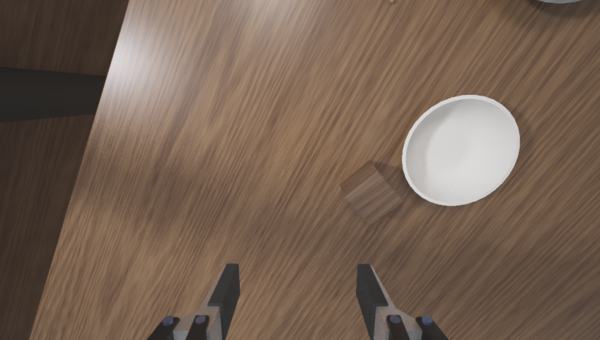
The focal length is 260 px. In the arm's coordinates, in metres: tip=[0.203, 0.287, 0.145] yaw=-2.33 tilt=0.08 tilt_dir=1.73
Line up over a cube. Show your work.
Cube: at (370, 193)
Going straight down, the gripper lands at: (303, 209)
Gap right in the image ≈ 0.059 m
Gap up in the image ≈ 0.035 m
Image right, in the arm's axes = (cos(yaw), sin(yaw)) = (cos(-2.33), sin(-2.33)) = (-0.688, -0.725)
Image up, in the arm's axes = (-sin(yaw), cos(yaw)) = (0.725, -0.688)
Move = gap right × image right + gap up × image up = 0.059 × (-0.688, -0.725) + 0.035 × (0.725, -0.688) = (-0.015, -0.067) m
New position = tip + move = (0.203, 0.287) + (-0.015, -0.067) = (0.188, 0.220) m
Length of the move = √((-0.015)² + (-0.067)²) = 0.069 m
Lined up already (within 0.02 m)? 0.069 ≥ 0.02, so no
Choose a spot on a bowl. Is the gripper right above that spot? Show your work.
Bowl: at (460, 150)
Going straight down, the gripper lands at: (303, 209)
Gap right in the image ≈ 0.148 m
Gap up in the image ≈ 0.068 m
Image right, in the arm's axes = (cos(yaw), sin(yaw)) = (cos(-2.33), sin(-2.33)) = (-0.688, -0.725)
Image up, in the arm's axes = (-sin(yaw), cos(yaw)) = (0.725, -0.688)
Move = gap right × image right + gap up × image up = 0.148 × (-0.688, -0.725) + 0.068 × (0.725, -0.688) = (-0.053, -0.154) m
New position = tip + move = (0.203, 0.287) + (-0.053, -0.154) = (0.150, 0.133) m
Length of the move = √((-0.053)² + (-0.154)²) = 0.163 m
Lined up (within 0.02 m)? 0.163 ≥ 0.02, so no
